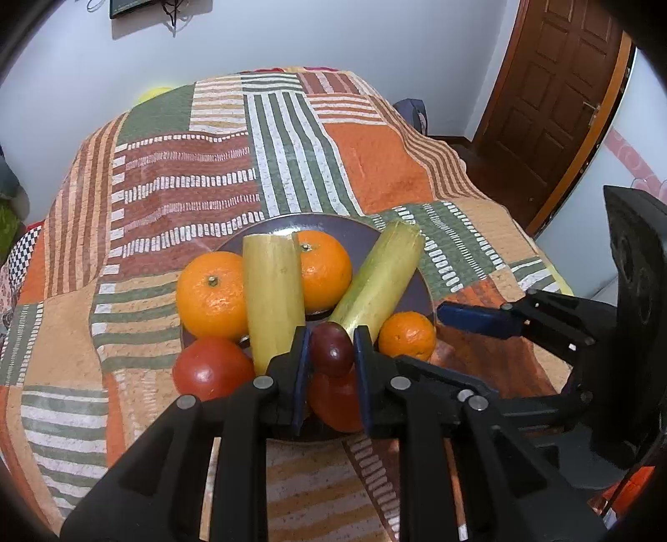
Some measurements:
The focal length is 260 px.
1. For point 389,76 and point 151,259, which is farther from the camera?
point 389,76
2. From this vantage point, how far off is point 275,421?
That's 65 millimeters.
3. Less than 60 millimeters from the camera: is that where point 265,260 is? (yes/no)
no
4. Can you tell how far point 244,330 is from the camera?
Depth: 153 millimeters.
